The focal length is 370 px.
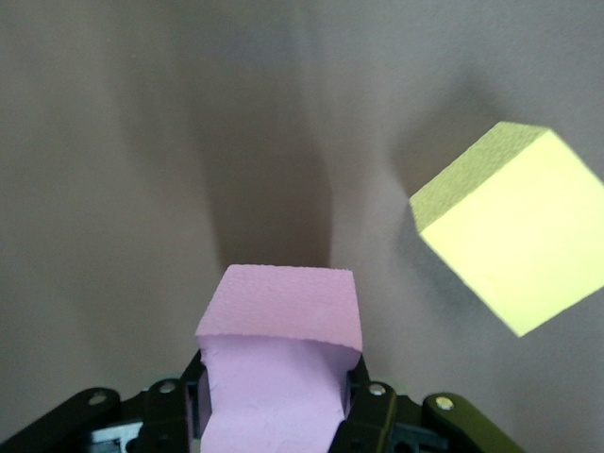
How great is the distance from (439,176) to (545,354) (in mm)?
127

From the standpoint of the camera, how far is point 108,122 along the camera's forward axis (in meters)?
0.22

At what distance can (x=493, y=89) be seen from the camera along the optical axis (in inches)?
7.02

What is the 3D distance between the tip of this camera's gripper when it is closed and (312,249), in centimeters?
7.9

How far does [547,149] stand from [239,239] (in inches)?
6.56

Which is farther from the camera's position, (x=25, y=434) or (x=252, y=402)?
(x=252, y=402)

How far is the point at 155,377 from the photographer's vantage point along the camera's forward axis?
28.2 centimetres

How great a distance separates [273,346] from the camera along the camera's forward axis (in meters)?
0.13

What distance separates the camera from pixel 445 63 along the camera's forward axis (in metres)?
0.18

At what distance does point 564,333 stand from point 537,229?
11.0 cm

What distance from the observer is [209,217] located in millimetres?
230

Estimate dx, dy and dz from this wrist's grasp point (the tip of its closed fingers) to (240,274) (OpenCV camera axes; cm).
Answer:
(-1.9, -4.3, 0.1)

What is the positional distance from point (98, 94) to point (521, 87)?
23.3 cm

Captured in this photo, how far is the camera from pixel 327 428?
0.453 ft

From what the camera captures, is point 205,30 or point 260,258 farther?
point 260,258

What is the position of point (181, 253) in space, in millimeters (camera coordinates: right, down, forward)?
(-82, 15, 242)

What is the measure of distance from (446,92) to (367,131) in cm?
4.3

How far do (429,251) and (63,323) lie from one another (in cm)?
27.7

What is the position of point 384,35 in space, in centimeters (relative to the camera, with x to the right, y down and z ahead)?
(3.9, -9.7, 18.0)

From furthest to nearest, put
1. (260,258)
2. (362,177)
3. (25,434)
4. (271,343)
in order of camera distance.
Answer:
(260,258) > (362,177) > (271,343) > (25,434)

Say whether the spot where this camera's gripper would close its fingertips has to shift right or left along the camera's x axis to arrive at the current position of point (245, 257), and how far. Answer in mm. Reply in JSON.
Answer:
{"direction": "left", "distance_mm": 27}

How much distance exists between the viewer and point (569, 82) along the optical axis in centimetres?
17.1

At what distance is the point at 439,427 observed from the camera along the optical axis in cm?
10.0

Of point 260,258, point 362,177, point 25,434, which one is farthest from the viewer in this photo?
point 260,258

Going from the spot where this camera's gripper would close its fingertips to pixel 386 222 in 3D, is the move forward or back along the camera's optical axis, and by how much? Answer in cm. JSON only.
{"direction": "forward", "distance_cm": 4.5}

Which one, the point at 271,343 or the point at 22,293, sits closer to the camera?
the point at 271,343

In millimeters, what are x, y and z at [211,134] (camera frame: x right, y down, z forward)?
(-54, -56, 213)
